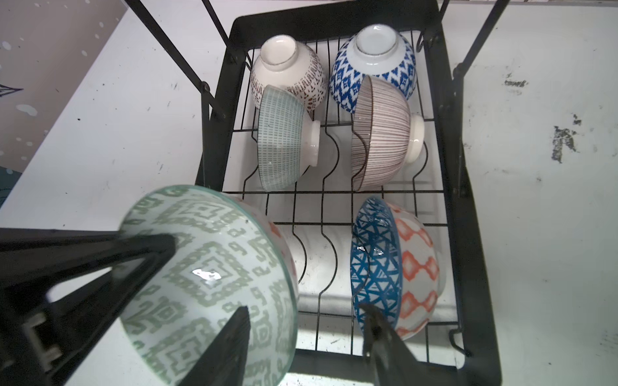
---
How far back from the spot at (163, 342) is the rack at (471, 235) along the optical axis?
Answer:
The rack at (471, 235) is farther from the camera than the spot at (163, 342) by 53 millimeters.
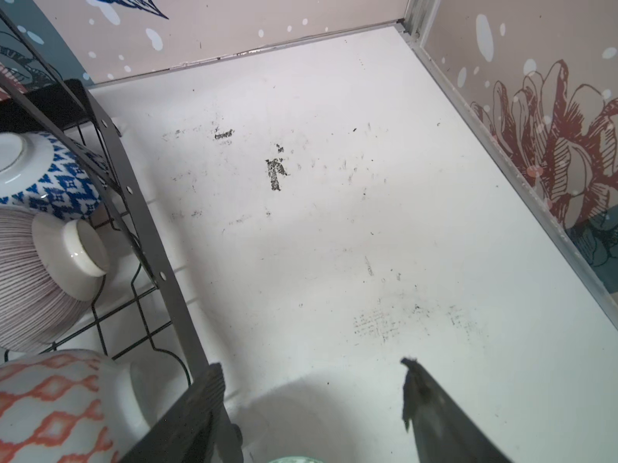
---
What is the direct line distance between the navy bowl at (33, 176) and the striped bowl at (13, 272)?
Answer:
Going straight from the navy bowl at (33, 176) to the striped bowl at (13, 272) covers 109 millimeters.
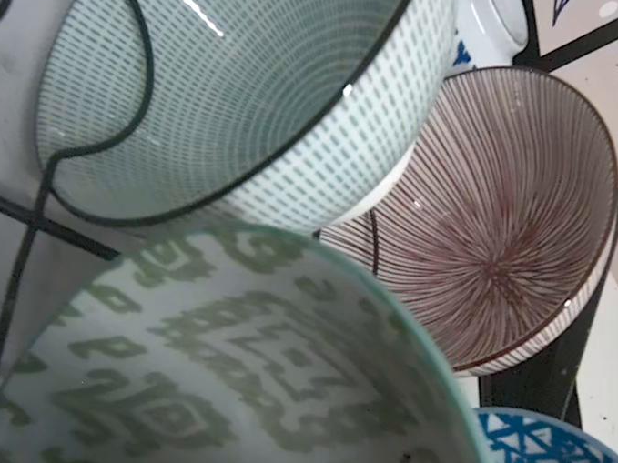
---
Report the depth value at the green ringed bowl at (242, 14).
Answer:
Relative to the camera, the green ringed bowl at (242, 14) sits at a depth of 189 millimeters.
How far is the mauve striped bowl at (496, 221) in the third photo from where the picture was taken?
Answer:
Looking through the camera, the mauve striped bowl at (496, 221) in the third photo is about 255 millimeters away.
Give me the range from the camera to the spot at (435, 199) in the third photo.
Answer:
The picture puts the spot at (435, 199) in the third photo at a depth of 262 millimeters.
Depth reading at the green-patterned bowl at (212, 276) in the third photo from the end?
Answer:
Looking through the camera, the green-patterned bowl at (212, 276) in the third photo from the end is about 167 millimeters away.
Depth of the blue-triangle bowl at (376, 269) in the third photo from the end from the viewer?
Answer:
The distance between the lens and the blue-triangle bowl at (376, 269) in the third photo from the end is 245 millimeters.
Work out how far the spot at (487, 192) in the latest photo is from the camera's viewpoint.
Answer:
The spot at (487, 192) in the latest photo lies at roughly 257 millimeters from the camera.
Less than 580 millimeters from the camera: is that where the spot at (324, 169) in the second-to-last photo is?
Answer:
yes
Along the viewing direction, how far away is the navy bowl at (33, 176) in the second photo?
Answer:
The distance from the camera to the navy bowl at (33, 176) in the second photo is 239 millimeters.
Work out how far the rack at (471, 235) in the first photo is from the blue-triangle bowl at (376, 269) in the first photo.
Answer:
Going straight from the rack at (471, 235) in the first photo to the blue-triangle bowl at (376, 269) in the first photo covers 95 millimeters.
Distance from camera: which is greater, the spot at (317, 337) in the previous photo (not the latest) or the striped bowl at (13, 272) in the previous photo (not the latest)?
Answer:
Of the spot at (317, 337) in the previous photo (not the latest) and the striped bowl at (13, 272) in the previous photo (not the latest), the one farther from the camera is the spot at (317, 337) in the previous photo (not the latest).
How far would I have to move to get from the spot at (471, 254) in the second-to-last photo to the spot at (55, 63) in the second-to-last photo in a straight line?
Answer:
The spot at (471, 254) in the second-to-last photo and the spot at (55, 63) in the second-to-last photo sit about 616 millimeters from each other.
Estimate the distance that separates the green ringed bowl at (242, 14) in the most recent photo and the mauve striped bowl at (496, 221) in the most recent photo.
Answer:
The green ringed bowl at (242, 14) in the most recent photo and the mauve striped bowl at (496, 221) in the most recent photo sit about 128 millimeters from each other.
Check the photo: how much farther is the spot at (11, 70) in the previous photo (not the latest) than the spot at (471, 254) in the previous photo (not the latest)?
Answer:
The depth gap between the spot at (471, 254) in the previous photo (not the latest) and the farther spot at (11, 70) in the previous photo (not the latest) is 81 millimeters.
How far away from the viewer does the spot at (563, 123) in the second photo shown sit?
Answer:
The spot at (563, 123) in the second photo shown has a depth from the camera of 319 millimeters.
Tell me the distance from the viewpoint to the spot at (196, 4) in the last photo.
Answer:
The camera sees the spot at (196, 4) in the last photo at a depth of 192 millimeters.
